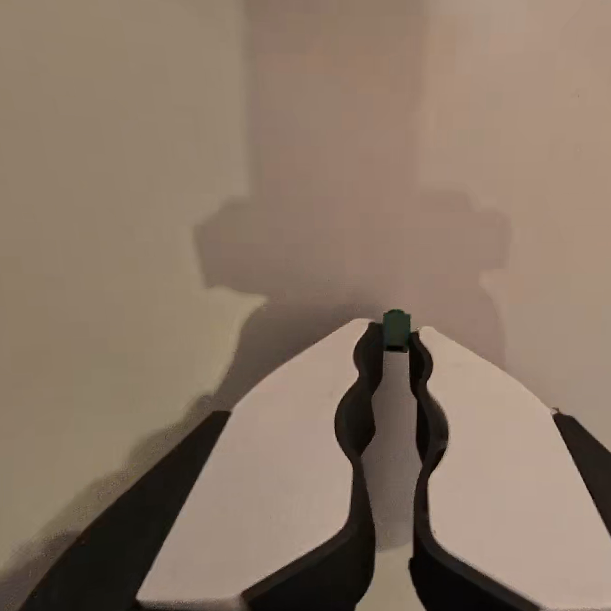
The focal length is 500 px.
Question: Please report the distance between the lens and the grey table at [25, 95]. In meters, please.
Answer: 0.15

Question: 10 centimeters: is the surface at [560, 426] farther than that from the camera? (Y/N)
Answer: N

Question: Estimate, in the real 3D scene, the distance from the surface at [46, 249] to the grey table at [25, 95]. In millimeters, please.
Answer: 39

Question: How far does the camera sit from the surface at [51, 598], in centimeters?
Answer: 7

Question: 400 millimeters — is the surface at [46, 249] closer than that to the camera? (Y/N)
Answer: Y

